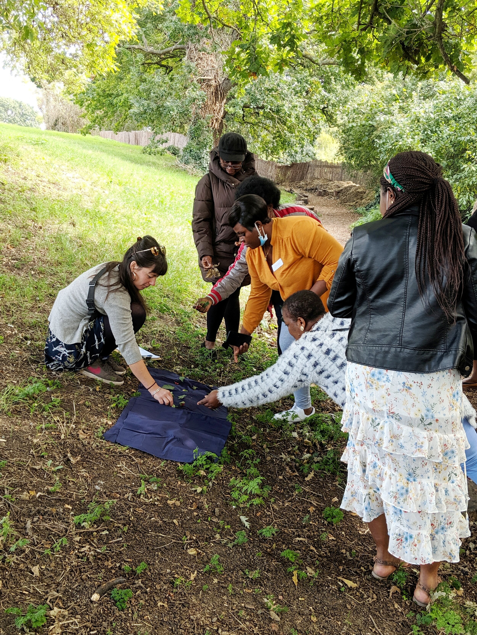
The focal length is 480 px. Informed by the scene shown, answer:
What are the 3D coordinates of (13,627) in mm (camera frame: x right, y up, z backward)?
(-911, -1258, -1939)

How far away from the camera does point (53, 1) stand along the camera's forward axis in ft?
26.6

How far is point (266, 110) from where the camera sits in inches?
651

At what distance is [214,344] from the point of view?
484 cm

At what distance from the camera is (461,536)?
2.13 meters

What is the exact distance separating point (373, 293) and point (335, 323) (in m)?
0.92

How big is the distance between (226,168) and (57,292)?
2162 millimetres

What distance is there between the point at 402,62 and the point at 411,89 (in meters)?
19.0

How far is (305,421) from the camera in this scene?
3.88 m

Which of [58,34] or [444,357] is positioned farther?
[58,34]

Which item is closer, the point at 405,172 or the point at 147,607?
the point at 405,172

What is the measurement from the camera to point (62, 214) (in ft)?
22.4

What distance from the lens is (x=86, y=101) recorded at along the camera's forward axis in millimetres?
19688

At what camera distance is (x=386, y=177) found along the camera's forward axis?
1.90 metres

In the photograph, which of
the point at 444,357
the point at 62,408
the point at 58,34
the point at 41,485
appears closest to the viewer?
the point at 444,357

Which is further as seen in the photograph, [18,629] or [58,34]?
[58,34]

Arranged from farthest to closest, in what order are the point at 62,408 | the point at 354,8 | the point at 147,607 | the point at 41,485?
the point at 354,8, the point at 62,408, the point at 41,485, the point at 147,607

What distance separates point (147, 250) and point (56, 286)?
2.18 meters

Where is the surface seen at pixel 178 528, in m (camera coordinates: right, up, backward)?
(-0.33, -1.16, -2.64)

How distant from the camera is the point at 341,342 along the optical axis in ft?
8.93

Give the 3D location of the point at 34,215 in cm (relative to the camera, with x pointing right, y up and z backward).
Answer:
(-275, 138, -646)

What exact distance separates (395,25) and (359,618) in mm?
4498

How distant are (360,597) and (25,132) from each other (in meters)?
19.6
